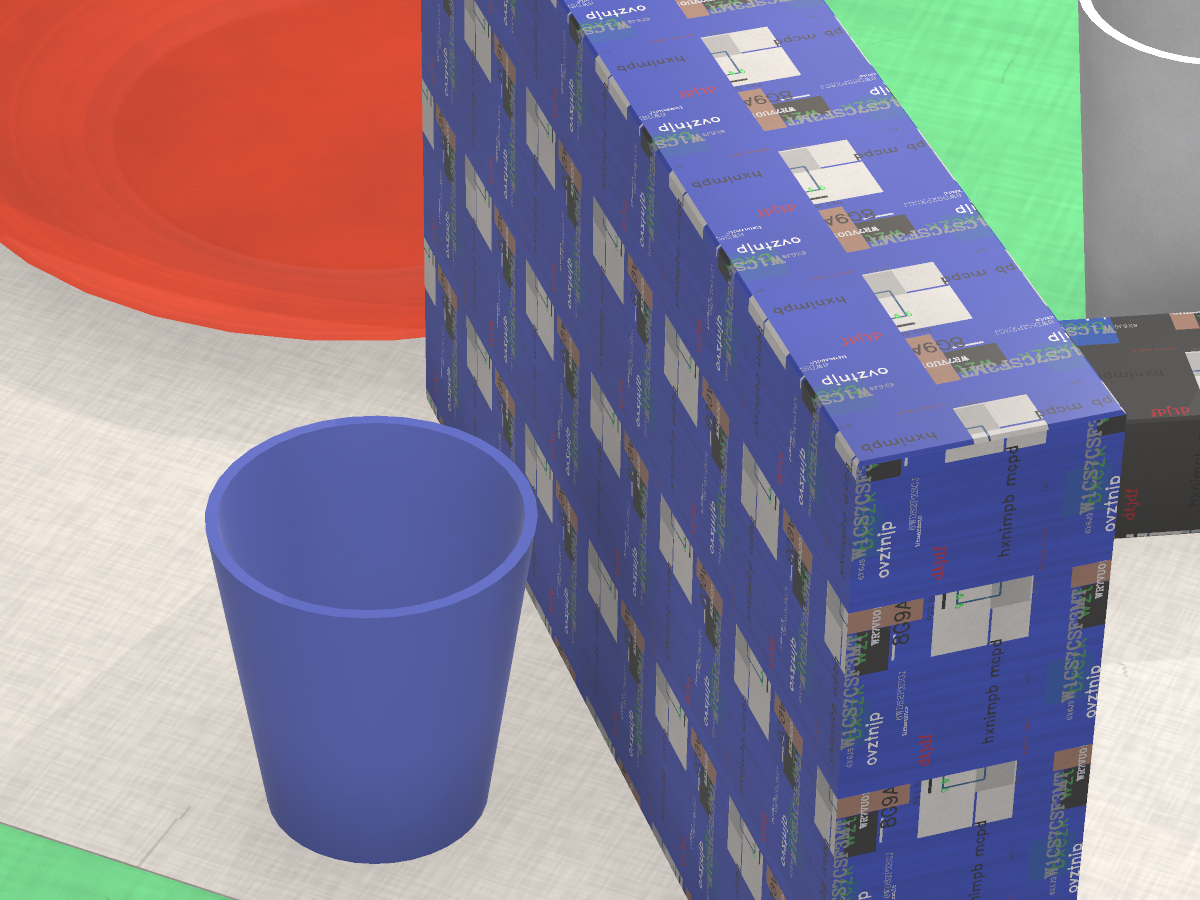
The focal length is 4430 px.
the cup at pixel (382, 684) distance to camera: 103.1 cm.
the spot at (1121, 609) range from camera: 115.9 cm.
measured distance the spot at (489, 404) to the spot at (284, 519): 10.1 cm.
